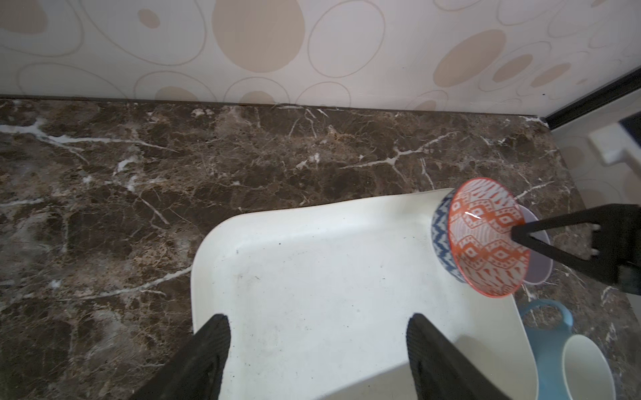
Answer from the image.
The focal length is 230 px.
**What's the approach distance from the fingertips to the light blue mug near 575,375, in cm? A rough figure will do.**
9 centimeters.

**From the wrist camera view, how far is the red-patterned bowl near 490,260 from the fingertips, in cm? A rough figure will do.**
26 centimeters.

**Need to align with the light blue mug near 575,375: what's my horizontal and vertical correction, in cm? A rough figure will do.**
Right by 33 centimeters, then down by 22 centimeters.

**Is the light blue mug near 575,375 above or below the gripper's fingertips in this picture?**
Below.

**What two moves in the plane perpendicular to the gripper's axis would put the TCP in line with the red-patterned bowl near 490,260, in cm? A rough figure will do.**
Right by 21 centimeters, then down by 9 centimeters.

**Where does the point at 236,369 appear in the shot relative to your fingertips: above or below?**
Below.

